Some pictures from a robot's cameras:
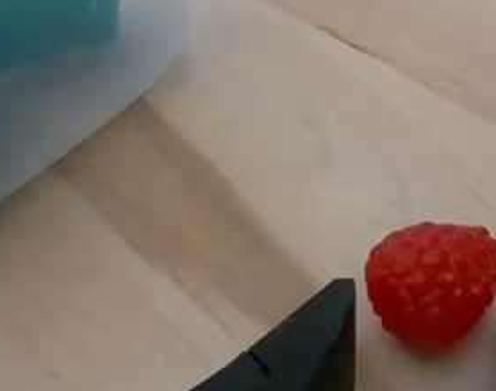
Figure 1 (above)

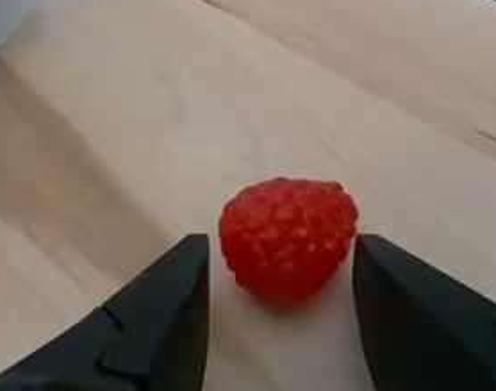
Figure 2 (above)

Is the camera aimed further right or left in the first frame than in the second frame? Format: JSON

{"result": "left"}

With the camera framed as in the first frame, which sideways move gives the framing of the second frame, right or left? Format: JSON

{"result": "right"}

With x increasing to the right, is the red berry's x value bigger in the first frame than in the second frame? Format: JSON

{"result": "yes"}

